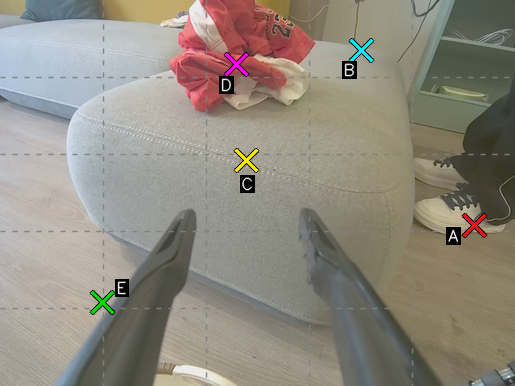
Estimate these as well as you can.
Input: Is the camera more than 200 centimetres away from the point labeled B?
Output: no
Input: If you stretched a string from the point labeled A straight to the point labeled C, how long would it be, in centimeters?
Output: 76.3 centimetres
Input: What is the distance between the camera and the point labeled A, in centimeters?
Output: 73.3 centimetres
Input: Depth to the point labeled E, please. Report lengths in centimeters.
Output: 49.9 centimetres
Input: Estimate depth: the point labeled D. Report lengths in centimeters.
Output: 34.1 centimetres
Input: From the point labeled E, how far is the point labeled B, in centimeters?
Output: 106.6 centimetres
